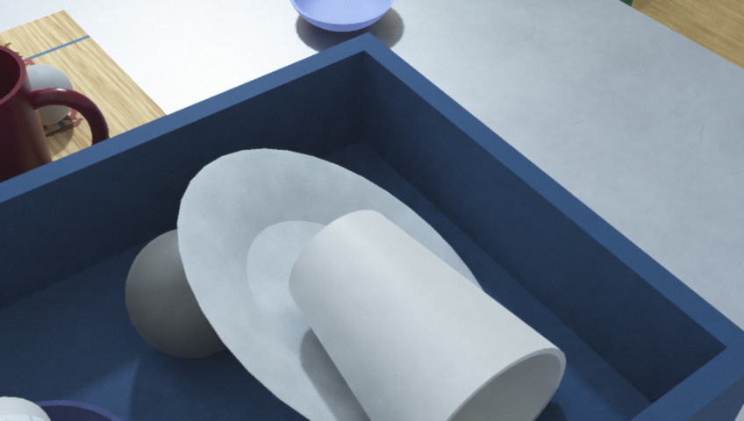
<question>How far into the scene is the cup located at (418, 329), counting from the camera, in inches? Leave out the unit.</question>
<answer>14.8</answer>
<question>Please report the distance between the lens and the spot at (320, 237). Measure in inches. Leave out the unit.</question>
<answer>16.4</answer>
<question>Length of the straight line joining the spot at (43, 100) and the cup located at (418, 329), in inches? Leave out the unit.</question>
<answer>10.7</answer>
<question>Less than 49 inches from the camera: is that where the spot at (514, 262) is? Reply YES or NO.</question>
<answer>YES</answer>
<question>Need depth of the spot at (395, 291) from the camera. Measure in inches. Leave out the unit.</question>
<answer>15.3</answer>
